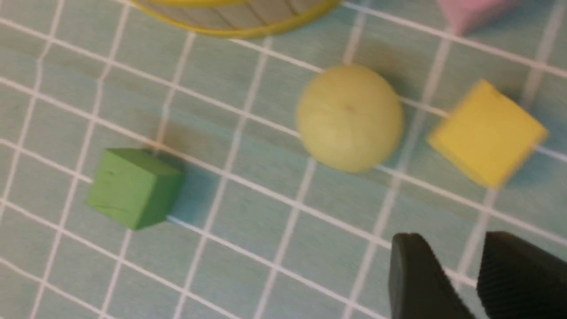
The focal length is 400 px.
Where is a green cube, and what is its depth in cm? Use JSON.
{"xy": [133, 186], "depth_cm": 22.8}
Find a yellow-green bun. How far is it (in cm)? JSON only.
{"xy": [350, 117], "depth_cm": 20.0}
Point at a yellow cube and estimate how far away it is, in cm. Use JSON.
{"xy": [487, 133], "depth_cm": 18.9}
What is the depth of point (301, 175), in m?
0.246
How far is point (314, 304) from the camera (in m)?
0.245
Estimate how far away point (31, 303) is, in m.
0.290
